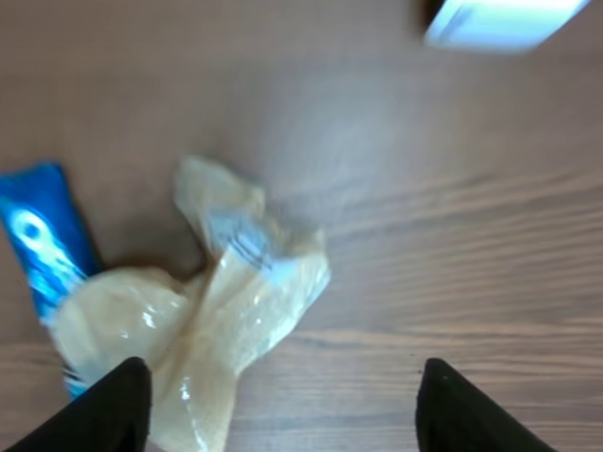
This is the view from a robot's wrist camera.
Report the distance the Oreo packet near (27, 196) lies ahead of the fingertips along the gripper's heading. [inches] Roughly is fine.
Close to 8 inches.

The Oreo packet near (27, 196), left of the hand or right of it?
Should be left.

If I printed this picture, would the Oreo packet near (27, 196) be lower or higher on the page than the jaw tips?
In the picture, the Oreo packet near (27, 196) appears higher than the jaw tips.

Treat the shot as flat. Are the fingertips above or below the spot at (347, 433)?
The fingertips appear above the spot at (347, 433) in the shot.

